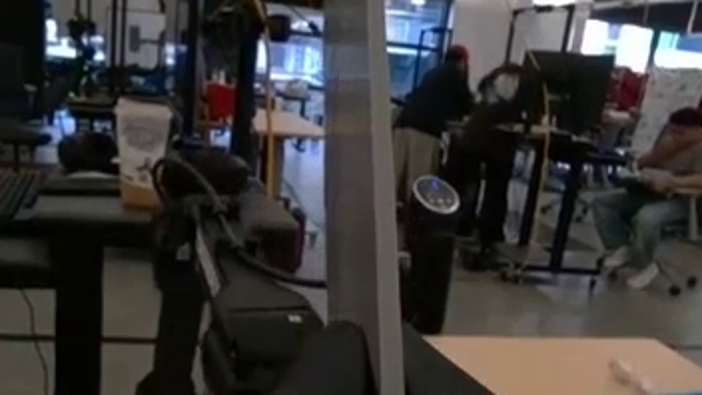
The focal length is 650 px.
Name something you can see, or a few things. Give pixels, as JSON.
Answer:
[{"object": "panel", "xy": [355, 236]}]

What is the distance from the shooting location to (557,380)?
1.278 metres

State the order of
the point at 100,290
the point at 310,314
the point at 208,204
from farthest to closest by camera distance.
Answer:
the point at 100,290 → the point at 208,204 → the point at 310,314

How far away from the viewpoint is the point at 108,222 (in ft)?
3.408

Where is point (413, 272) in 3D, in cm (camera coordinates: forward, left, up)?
(163.4, -15.5, -18.9)

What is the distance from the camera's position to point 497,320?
3438mm

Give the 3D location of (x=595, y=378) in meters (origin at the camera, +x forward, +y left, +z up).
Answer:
(1.313, -0.489, -0.364)

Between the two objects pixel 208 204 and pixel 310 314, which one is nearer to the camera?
pixel 310 314

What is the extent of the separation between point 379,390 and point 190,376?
0.688 metres

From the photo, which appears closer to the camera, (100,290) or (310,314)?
(310,314)

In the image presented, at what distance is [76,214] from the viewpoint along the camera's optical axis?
103.9cm

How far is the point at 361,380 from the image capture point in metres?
0.080

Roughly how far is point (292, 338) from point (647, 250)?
4.519 meters

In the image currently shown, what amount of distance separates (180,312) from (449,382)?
24.34 inches

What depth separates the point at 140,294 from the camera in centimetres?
330.8

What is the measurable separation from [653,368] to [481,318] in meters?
2.064

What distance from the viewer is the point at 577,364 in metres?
1.367

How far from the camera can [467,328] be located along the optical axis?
10.800ft
